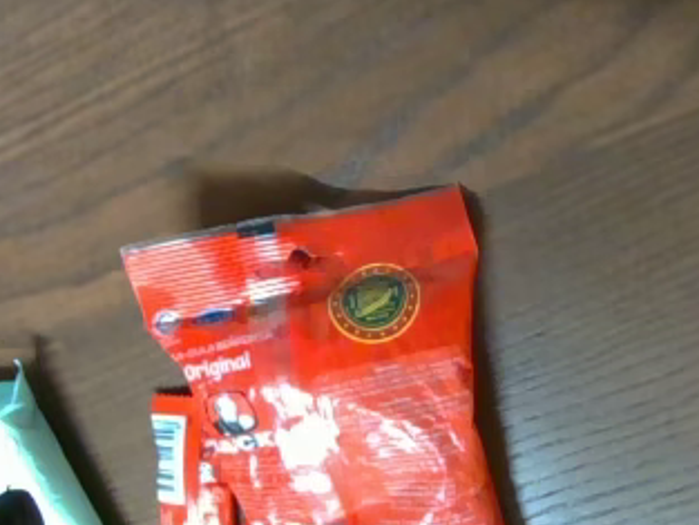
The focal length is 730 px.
distance from camera to the spot at (88, 7):
11 inches
the spot at (63, 506) observed depth:
11 inches
the spot at (331, 208) z-depth:
10 inches
camera depth of the spot at (543, 497):
10 inches
estimated depth of the spot at (499, 146):
9 inches
the spot at (349, 27) depth estimate:
10 inches
